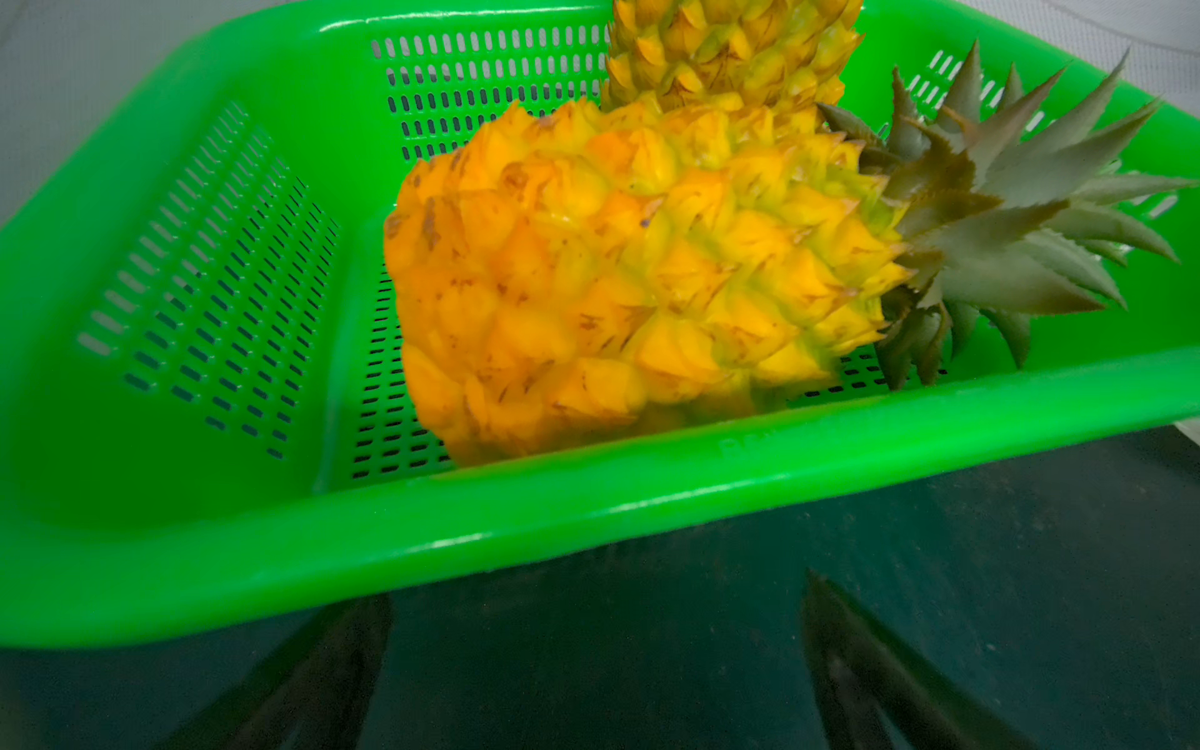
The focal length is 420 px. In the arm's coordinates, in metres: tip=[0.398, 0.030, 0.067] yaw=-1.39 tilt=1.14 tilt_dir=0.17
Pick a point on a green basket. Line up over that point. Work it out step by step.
Green basket: pixel (585, 501)
Going straight down, the gripper lands at: (593, 599)
Gap right in the picture ≈ -0.002 m
Gap up in the picture ≈ 0.008 m
Picture right, in the arm's axes = (cos(yaw), sin(yaw)) = (cos(-1.39), sin(-1.39)) = (0.180, -0.984)
Picture up, in the arm's axes = (-sin(yaw), cos(yaw)) = (0.984, 0.180)
Move = gap right × picture right + gap up × picture up = -0.002 × (0.180, -0.984) + 0.008 × (0.984, 0.180) = (0.008, 0.003) m
Goal = tip + move = (0.398, 0.030) + (0.008, 0.003) = (0.406, 0.033) m
Length of the move = √(0.008² + 0.003²) = 0.009 m
Lined up before the move (within 0.02 m)? 0.009 < 0.02, so yes
